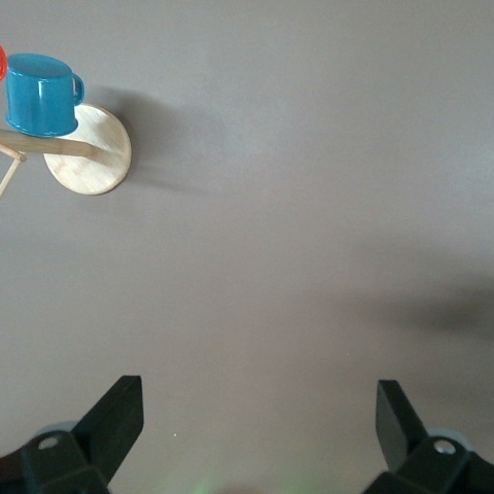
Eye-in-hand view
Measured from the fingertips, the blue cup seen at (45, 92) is 0.435 metres away.
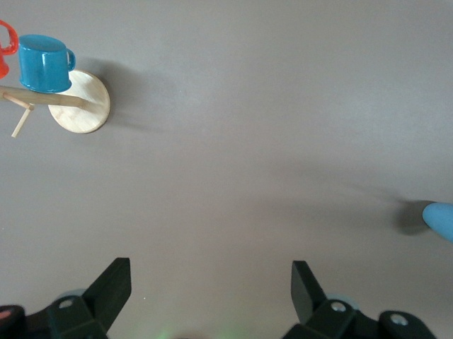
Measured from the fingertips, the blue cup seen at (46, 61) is 0.443 metres away.
